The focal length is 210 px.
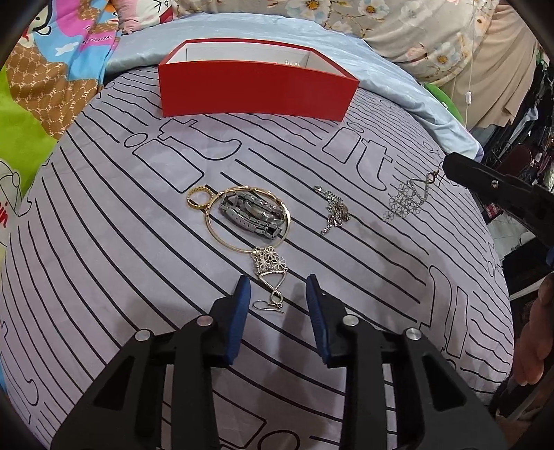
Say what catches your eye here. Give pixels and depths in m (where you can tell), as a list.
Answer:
- gold ring [197,199]
- gold bangle [222,235]
- matching silver earring [405,203]
- silver chain [334,209]
- silver flower earring [269,263]: 0.139 m
- grey watch [253,211]: 0.142 m

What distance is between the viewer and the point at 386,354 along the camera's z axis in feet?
0.201

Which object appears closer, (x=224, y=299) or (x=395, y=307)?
(x=224, y=299)

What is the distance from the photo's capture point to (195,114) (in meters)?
0.205

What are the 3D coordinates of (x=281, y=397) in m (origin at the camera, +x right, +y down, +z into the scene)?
(0.003, 0.100, 0.094)

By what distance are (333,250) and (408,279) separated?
2.97 inches

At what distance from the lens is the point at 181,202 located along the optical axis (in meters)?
0.147

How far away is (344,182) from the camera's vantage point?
7.67 inches

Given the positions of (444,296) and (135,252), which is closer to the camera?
(135,252)

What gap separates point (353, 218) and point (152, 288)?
162 mm

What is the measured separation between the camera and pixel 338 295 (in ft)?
0.446

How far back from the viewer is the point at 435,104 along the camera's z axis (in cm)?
53.8

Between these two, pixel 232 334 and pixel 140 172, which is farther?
pixel 140 172

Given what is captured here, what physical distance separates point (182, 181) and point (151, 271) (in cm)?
7.6

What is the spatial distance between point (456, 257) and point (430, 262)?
0.060 meters

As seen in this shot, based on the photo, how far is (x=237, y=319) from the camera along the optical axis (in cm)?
8.6

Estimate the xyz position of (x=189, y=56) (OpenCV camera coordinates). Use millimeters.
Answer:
(-151, -290, 257)

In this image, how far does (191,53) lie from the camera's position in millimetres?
254
